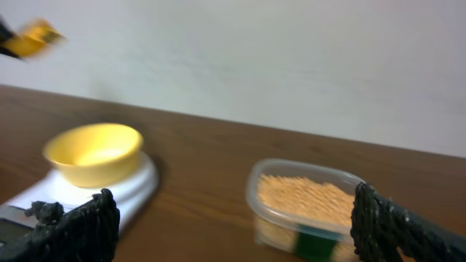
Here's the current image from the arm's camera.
Lining my fingers up with the little pale yellow-green bowl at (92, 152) takes a sideways move of 221 mm to the left.
Along the tool axis, the white scale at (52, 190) sits beyond the tool tip by 189 mm.
To line up with the white scale, the gripper must shift left.
The fingertips would draw level with the little pale yellow-green bowl after a forward move of 252 mm.
